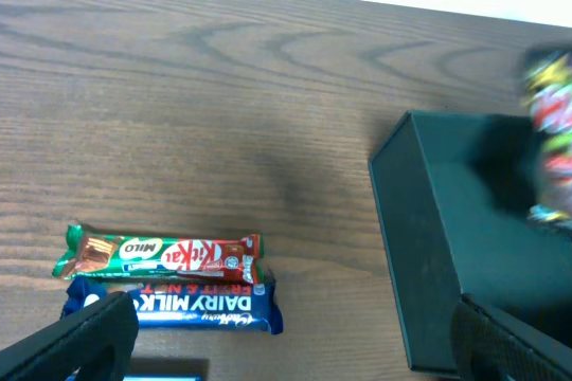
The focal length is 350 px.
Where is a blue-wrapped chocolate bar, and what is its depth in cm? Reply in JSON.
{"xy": [197, 306], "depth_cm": 23.0}
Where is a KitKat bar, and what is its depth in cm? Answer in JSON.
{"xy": [105, 254], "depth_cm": 23.2}
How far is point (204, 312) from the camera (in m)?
0.230
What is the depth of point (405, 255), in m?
0.266
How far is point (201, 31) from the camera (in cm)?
36.5
